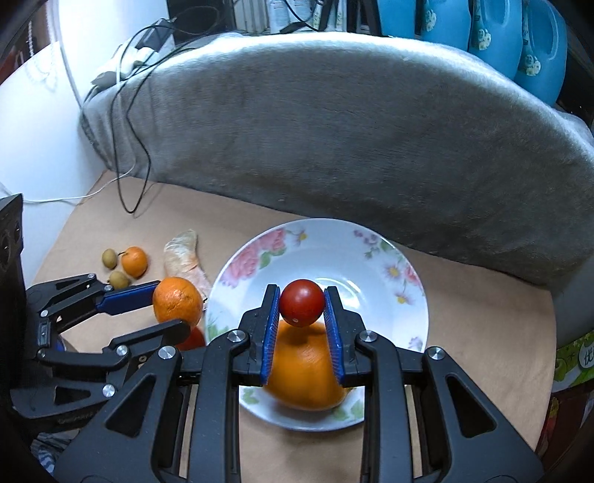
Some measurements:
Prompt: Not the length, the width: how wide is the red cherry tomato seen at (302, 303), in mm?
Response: roughly 22 millimeters

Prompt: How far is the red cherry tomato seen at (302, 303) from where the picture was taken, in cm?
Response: I'd estimate 10.6 centimeters.

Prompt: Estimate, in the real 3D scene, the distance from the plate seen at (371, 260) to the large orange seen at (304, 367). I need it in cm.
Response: Best guess: 11.4 centimeters.

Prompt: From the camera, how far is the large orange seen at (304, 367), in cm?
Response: Maybe 11.2 centimeters.

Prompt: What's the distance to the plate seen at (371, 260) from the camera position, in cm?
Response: Somewhere near 19.3 centimeters.

